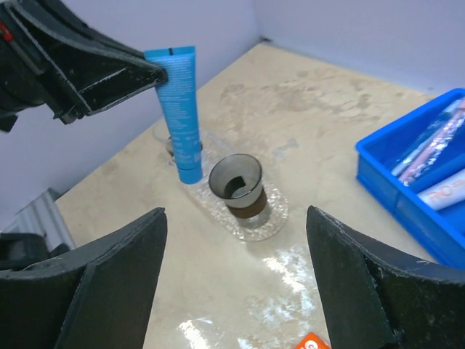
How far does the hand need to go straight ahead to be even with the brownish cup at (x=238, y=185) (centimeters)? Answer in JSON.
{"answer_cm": 22.1}
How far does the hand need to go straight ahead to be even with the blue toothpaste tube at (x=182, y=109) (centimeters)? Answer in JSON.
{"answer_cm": 14.5}
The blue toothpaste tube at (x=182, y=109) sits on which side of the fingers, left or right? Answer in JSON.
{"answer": "left"}
